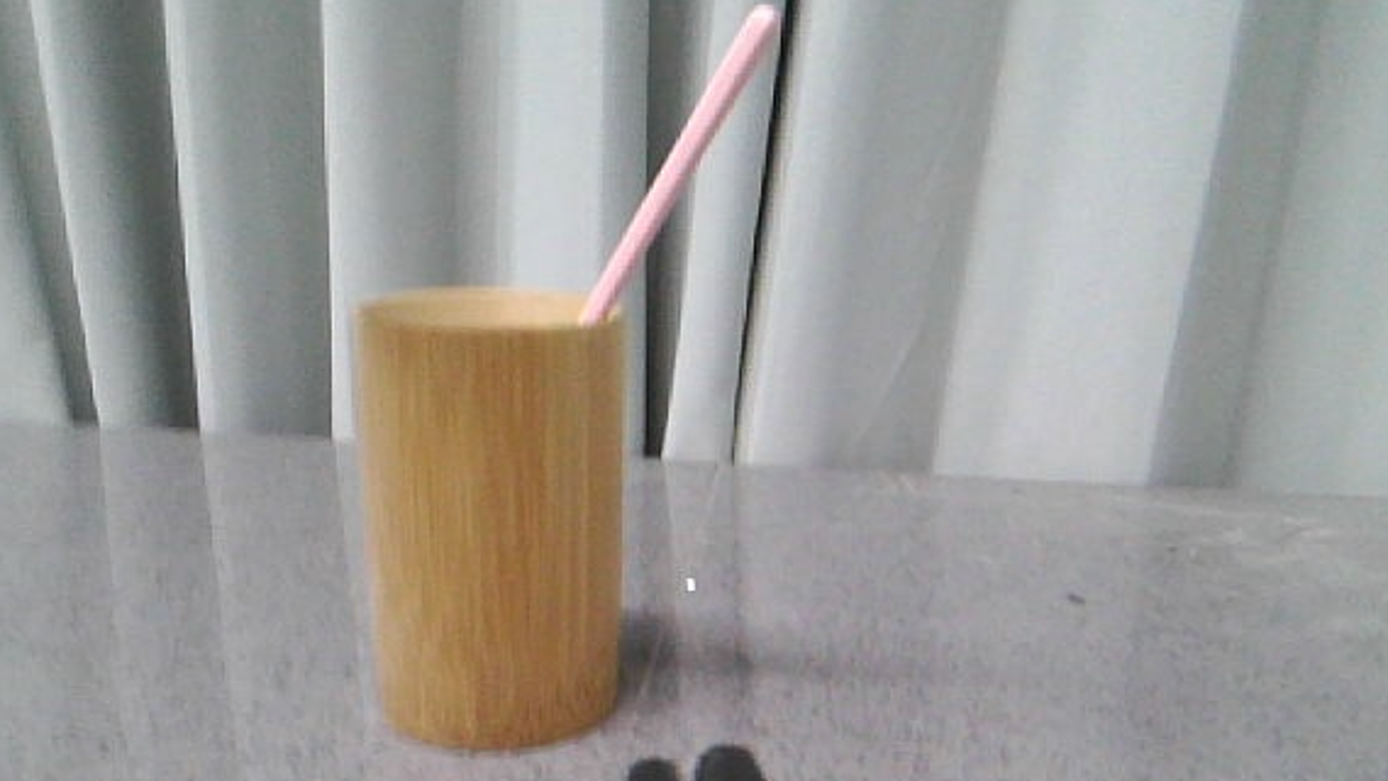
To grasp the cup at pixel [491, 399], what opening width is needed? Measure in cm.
8 cm

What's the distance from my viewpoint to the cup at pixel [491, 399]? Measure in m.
0.33 m

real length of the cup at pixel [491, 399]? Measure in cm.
15 cm

